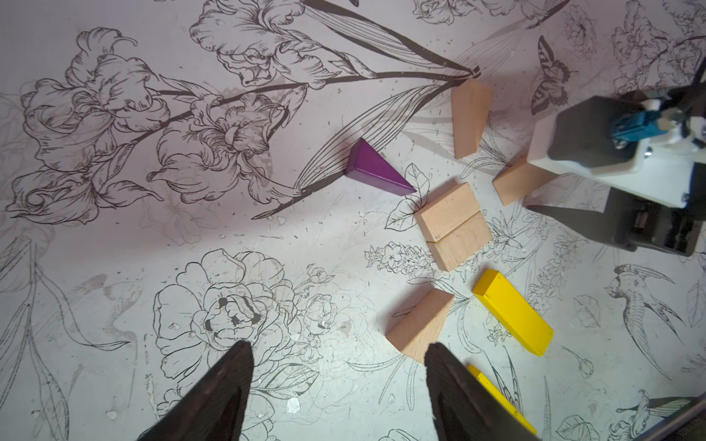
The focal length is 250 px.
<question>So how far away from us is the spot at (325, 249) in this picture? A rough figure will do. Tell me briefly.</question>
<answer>Roughly 22 centimetres from the viewpoint.</answer>
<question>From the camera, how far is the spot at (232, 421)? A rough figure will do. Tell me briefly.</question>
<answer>Roughly 8 centimetres from the viewpoint.</answer>
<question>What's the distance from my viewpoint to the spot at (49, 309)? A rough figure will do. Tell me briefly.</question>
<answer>Roughly 17 centimetres from the viewpoint.</answer>
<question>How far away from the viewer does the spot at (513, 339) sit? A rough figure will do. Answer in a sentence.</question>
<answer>The depth is 26 centimetres.</answer>
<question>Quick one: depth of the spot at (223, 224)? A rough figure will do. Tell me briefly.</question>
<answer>About 20 centimetres.</answer>
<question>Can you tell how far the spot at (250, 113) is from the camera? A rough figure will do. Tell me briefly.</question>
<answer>Roughly 21 centimetres from the viewpoint.</answer>
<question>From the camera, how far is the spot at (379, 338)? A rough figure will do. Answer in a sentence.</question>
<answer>It's roughly 23 centimetres from the lens.</answer>
